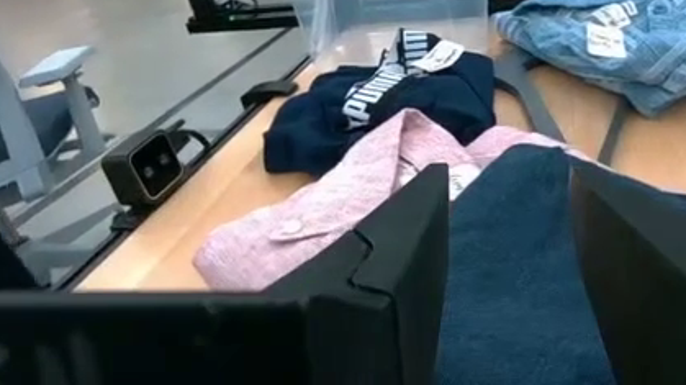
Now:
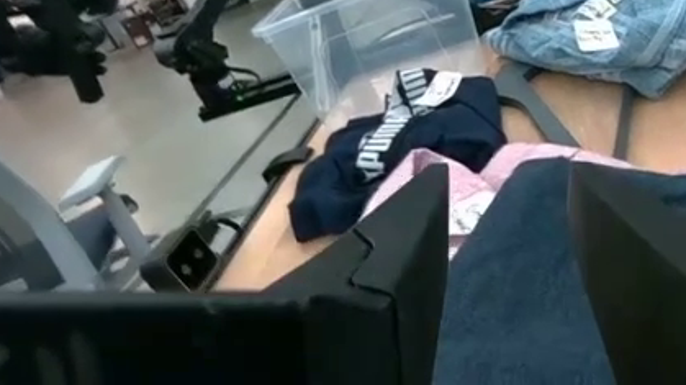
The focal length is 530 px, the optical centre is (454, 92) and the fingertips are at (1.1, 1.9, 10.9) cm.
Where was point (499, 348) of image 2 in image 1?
[467, 315]
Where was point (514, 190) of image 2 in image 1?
[502, 170]
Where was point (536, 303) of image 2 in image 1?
[509, 280]
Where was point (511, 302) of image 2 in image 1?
[485, 274]
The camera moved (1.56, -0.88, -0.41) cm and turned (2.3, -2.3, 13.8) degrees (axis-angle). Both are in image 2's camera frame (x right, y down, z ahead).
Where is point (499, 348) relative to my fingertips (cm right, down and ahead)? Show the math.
Match in image 1: (467, 315)
Lens distortion: small
Corrected for the turn = (467, 315) rotated by (-2.3, 2.3, -13.8) degrees = (545, 329)
Disparity in x = 545 − 499 = 46 px
Pixels from centre = 545 − 454 = 91 px
Depth = (focal length × move right − pixels from centre × move ahead) ÷ disparity = (530 × 1.56 − 91 × (-0.41)) ÷ 46 = (826.8 − (-37.31)) ÷ 46 = 864.11 ÷ 46 = 18.8 cm
Right of the camera = (x − centre x) × depth ÷ focal length = (499 − 454) × 18.8 ÷ 530 = 1.6 cm
Down from the camera = (y − centre y) × depth ÷ focal length = (348 − 92) × 18.8 ÷ 530 = 9.1 cm
Offset = (right, down, depth) − fingertips = (1.6, 9.1, 18.8) − (1.1, 1.9, 10.9) = (0.5, 7.2, 7.9) cm
Between the fingers? no
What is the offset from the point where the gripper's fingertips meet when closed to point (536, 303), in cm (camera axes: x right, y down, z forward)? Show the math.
Match in image 1: (509, 280)
Lens distortion: small
Corrected for the turn = (509, 280) rotated by (-2.3, 2.3, -13.8) degrees = (578, 284)
Disparity in x = 578 − 536 = 42 px
Pixels from centre = 578 − 454 = 124 px
Depth = (focal length × move right − pixels from centre × move ahead) ÷ disparity = (530 × 1.56 − 124 × (-0.41)) ÷ 42 = (826.8 − (-50.84)) ÷ 42 = 877.64 ÷ 42 = 20.9 cm
Right of the camera = (x − centre x) × depth ÷ focal length = (536 − 454) × 20.9 ÷ 530 = 3.2 cm
Down from the camera = (y − centre y) × depth ÷ focal length = (303 − 92) × 20.9 ÷ 530 = 8.3 cm
Offset = (right, down, depth) − fingertips = (3.2, 8.3, 20.9) − (1.1, 1.9, 10.9) = (2.1, 6.4, 10.0) cm
Between the fingers? no
